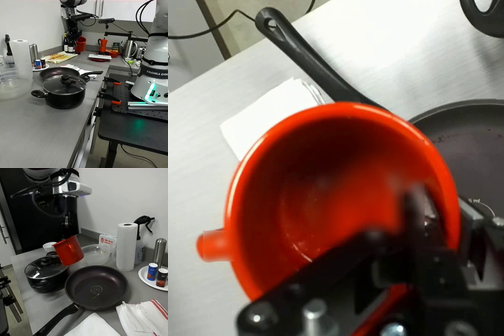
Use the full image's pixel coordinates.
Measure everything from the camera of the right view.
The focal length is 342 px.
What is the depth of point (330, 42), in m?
0.442
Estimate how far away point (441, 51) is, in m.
0.415
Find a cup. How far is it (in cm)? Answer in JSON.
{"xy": [300, 186], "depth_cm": 20.2}
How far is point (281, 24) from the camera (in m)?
0.368
